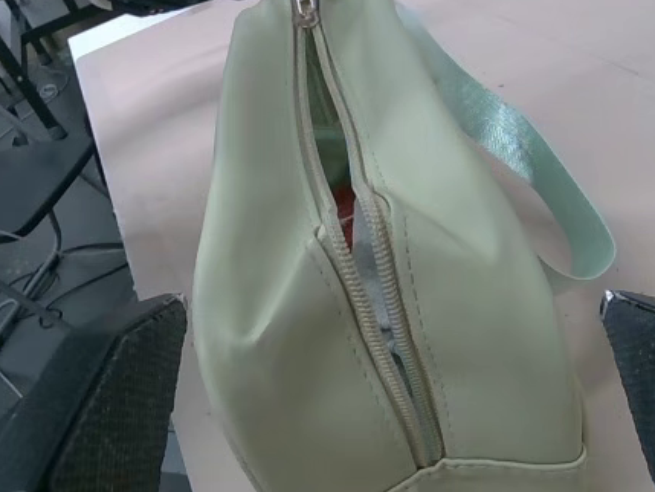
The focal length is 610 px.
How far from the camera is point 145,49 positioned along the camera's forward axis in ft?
2.425

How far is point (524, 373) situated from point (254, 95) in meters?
0.120

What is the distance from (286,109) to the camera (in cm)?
19.6

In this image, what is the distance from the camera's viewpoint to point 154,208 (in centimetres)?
47.4

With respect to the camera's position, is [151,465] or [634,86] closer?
[151,465]

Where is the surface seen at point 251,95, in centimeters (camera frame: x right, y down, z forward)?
(-2.5, -4.9, 19.7)

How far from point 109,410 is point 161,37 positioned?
0.763 m

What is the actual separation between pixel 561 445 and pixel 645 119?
264 millimetres

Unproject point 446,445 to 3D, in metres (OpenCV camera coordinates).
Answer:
(0.035, 0.058, 0.177)

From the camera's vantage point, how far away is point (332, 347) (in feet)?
0.551

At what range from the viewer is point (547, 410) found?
179mm

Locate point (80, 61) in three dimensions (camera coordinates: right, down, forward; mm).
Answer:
(-312, -233, 771)

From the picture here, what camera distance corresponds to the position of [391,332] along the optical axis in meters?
0.171

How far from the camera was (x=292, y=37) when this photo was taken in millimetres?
211

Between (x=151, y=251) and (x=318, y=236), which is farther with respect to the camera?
(x=151, y=251)

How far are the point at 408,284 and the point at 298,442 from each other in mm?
53

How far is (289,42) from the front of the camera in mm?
209

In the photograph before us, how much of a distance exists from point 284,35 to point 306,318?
10.3cm

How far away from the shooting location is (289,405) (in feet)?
0.546

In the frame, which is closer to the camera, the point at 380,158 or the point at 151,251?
the point at 380,158

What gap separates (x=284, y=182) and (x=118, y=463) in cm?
12.1

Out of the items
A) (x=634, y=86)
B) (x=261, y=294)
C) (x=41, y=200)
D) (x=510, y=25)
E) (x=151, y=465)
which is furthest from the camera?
(x=41, y=200)

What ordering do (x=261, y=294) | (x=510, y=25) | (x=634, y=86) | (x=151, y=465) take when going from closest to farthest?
(x=151, y=465) → (x=261, y=294) → (x=634, y=86) → (x=510, y=25)
